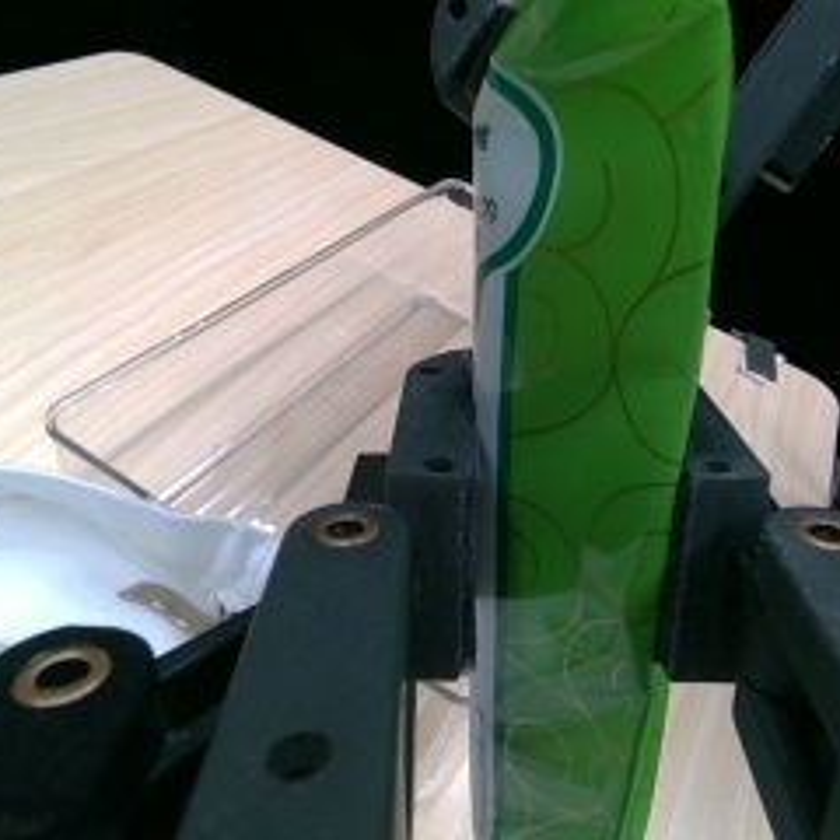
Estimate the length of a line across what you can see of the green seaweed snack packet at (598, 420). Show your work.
Physical span: about 2.2 cm
Endpoints: (477, 420), (687, 420)
Apparent span = 687 - 477 = 210 px
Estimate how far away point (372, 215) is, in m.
0.51
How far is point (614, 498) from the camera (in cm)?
8.1
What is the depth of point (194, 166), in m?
0.49
